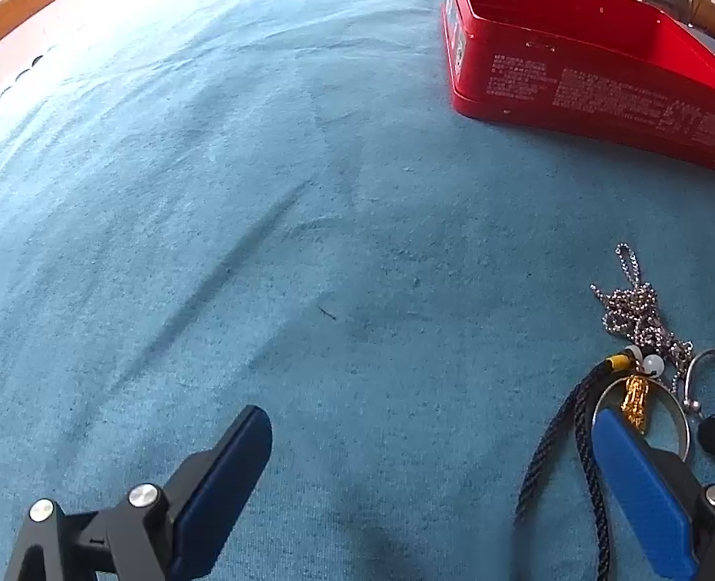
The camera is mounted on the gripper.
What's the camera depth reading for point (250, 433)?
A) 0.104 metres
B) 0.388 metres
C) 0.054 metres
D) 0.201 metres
A)
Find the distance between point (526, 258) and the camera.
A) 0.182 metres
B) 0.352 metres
A)
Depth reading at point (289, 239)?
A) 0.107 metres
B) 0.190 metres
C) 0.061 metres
B)
